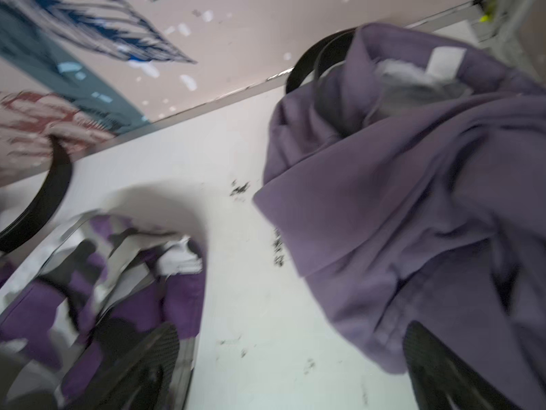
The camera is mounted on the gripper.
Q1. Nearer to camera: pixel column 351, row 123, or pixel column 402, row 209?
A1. pixel column 402, row 209

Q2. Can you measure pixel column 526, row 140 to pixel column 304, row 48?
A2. around 12.1in

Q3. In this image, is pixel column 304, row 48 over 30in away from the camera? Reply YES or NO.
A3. NO

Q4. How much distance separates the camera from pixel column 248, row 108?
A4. around 14.0in

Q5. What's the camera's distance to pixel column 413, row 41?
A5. around 9.3in

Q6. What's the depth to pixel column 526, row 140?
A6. around 4.8in

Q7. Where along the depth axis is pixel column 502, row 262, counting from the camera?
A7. around 5.6in

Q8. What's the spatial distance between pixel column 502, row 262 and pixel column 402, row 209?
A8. around 2.8in

